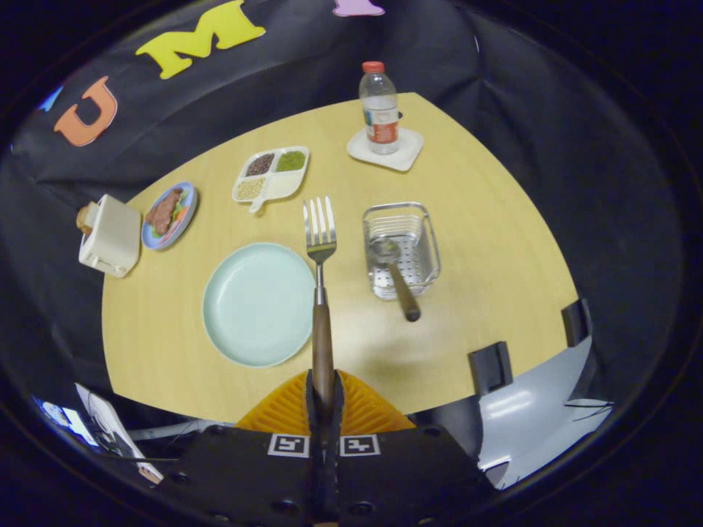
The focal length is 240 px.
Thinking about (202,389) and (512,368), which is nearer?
(512,368)

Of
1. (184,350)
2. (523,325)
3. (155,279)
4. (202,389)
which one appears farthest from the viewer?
(155,279)

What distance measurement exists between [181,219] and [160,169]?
0.481 metres

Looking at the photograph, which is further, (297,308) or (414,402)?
(297,308)

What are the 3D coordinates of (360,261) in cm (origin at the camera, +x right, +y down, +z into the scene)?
(1.3, -0.3, 33.8)

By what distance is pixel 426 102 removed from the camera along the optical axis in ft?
1.576

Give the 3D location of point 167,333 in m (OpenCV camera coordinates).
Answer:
(-0.358, 0.157, 0.337)

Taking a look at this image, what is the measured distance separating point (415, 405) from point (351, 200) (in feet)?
1.209

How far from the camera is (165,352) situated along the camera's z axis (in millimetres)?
321

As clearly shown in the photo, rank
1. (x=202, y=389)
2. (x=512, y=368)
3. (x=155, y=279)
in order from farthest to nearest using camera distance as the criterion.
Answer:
(x=155, y=279)
(x=202, y=389)
(x=512, y=368)

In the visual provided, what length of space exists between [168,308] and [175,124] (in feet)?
2.270

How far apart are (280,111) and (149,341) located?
0.860 metres

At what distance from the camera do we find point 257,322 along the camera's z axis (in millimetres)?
318

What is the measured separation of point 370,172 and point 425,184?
4.09 inches

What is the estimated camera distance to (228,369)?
29.8 centimetres

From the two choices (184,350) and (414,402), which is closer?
(414,402)

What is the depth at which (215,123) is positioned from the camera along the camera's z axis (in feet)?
1.816

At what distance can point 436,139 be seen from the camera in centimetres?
41.2

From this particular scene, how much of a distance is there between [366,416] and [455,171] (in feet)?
1.439

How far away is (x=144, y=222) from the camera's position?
425mm

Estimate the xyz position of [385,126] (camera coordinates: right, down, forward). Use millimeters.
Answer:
(64, -267, 336)

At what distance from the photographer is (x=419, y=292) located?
11.25 inches

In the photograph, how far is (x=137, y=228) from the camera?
437 millimetres
